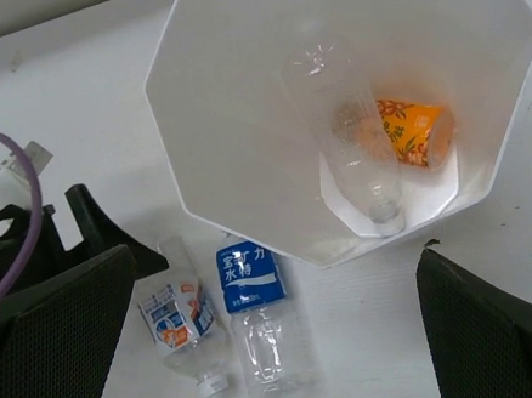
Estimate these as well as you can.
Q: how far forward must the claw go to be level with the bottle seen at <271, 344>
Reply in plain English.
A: It's 13.5 cm.
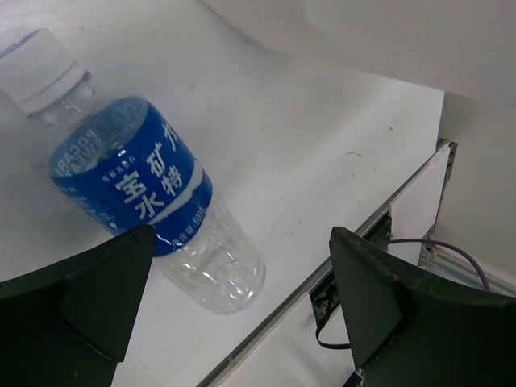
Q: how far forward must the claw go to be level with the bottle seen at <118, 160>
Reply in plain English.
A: It's 1.7 cm.
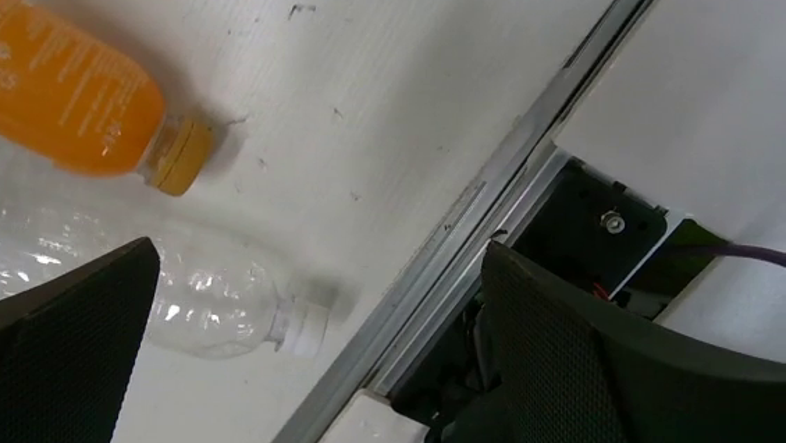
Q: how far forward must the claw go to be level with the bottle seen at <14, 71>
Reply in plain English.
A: It's 9.5 cm.
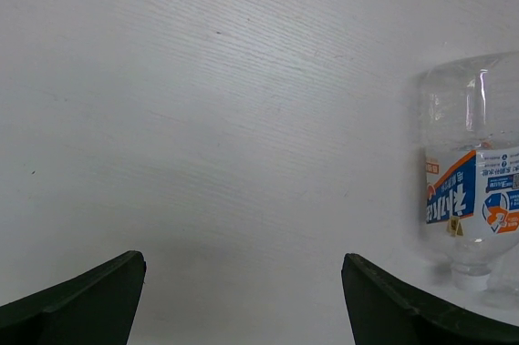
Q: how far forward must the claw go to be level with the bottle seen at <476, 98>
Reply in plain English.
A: It's 17.5 cm.
